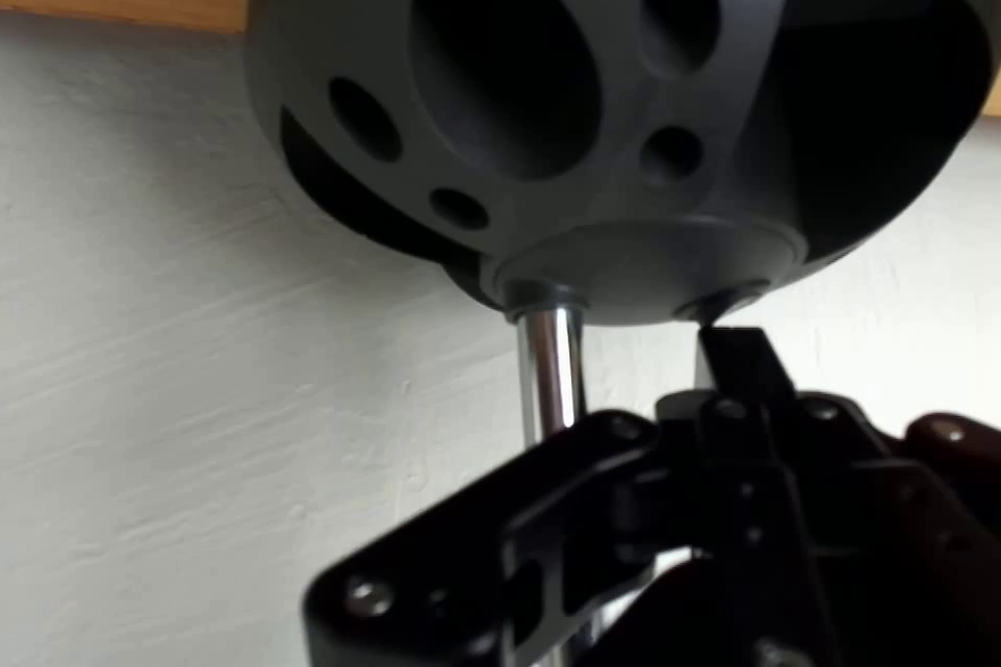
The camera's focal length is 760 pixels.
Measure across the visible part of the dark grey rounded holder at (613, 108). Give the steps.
Physical size ≈ 15.1 cm
Edge pixels: (260, 120), (973, 120)
Size in pixels = 973 - 260 = 713 px
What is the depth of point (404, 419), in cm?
23.0
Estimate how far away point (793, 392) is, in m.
0.14
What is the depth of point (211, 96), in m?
0.24
